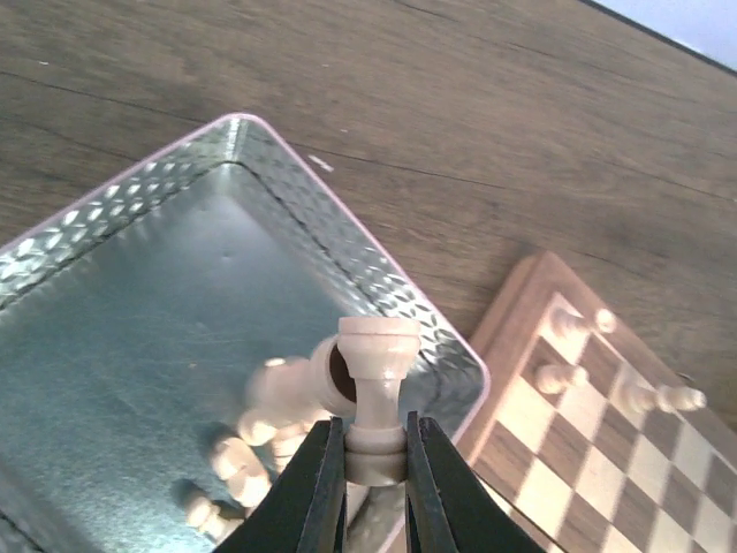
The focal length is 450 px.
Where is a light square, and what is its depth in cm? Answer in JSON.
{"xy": [544, 498], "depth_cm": 23.5}
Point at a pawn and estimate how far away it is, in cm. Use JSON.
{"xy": [554, 379], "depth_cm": 24.2}
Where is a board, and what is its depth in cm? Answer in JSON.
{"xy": [592, 475], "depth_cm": 25.2}
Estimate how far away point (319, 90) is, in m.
0.277
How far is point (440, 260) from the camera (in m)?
0.279
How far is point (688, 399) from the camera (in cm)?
24.3
